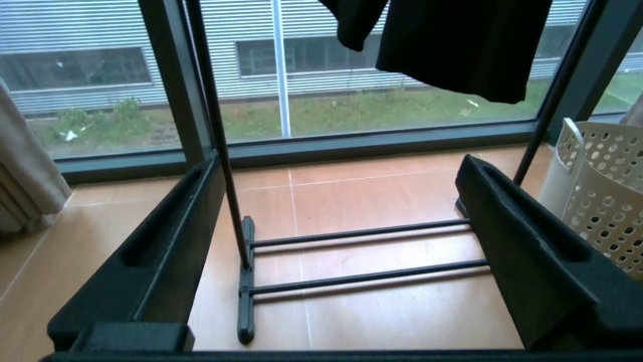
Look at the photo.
Prompt: Say the depth of the spot at pixel (x=245, y=247). A rough figure will do.
Response: Roughly 810 mm

Prompt: Please tell me the depth of the spot at pixel (x=448, y=290) as seen from the camera. A rough figure will do.
Response: Roughly 818 mm

Prompt: Estimate depth: the spot at pixel (x=544, y=250). A rough figure will do.
Response: Roughly 135 mm

Prompt: What's the depth of the spot at pixel (x=69, y=251) in this frame? A rough figure will do.
Response: Roughly 933 mm

Prompt: Need the closer of the spot at pixel (x=29, y=133) and the spot at pixel (x=259, y=135) to the camera.
Response: The spot at pixel (x=29, y=133)

Prompt: Please tell me the depth of the spot at pixel (x=292, y=200) as seen from the camera. A rough figure will do.
Response: Roughly 1078 mm

